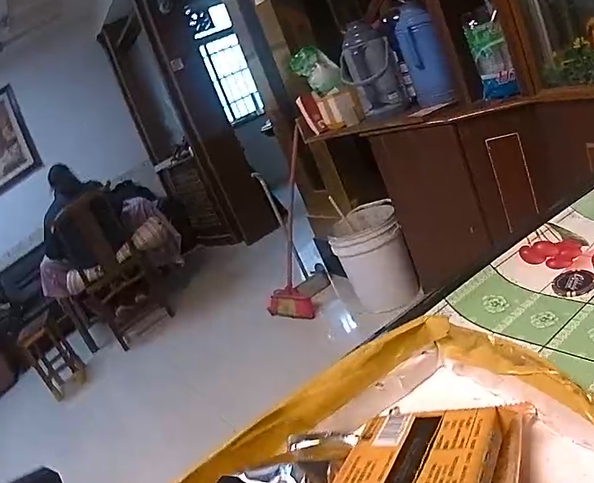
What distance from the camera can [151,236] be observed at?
130.34 inches

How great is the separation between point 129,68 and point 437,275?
4063 millimetres

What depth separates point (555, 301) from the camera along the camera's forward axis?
0.35 metres

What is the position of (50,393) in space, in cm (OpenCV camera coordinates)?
(-180.4, 93.9, 314.3)

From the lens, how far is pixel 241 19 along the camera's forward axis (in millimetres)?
2230

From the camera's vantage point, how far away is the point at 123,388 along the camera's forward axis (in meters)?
2.58

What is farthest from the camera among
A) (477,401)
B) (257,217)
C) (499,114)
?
(257,217)

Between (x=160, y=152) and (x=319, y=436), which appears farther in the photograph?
(x=160, y=152)

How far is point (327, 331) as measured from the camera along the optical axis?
212.0cm

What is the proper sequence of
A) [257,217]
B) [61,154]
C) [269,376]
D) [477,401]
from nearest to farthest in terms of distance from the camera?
[477,401] → [269,376] → [257,217] → [61,154]

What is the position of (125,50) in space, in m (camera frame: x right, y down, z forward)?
(-1.780, -1.930, 4.581)

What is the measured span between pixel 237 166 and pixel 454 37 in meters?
2.65

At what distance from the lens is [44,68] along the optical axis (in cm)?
449.6

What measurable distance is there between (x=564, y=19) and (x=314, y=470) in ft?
4.57

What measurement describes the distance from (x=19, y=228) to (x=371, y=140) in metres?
4.07

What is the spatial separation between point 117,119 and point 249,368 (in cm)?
369.4

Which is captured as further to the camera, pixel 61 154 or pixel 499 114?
pixel 61 154

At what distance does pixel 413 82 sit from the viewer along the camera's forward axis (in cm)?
162.3

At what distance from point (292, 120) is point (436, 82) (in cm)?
86.7

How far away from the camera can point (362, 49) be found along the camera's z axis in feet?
5.33

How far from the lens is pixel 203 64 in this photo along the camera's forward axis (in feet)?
12.22

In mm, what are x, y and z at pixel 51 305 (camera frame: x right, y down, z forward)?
(-1977, 395, 3646)

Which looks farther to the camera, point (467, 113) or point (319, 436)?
point (467, 113)
